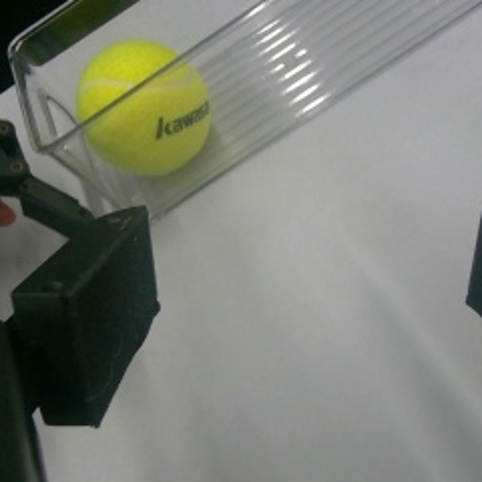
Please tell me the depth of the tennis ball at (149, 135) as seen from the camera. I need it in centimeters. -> 20.9 cm
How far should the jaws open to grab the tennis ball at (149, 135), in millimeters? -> 66 mm
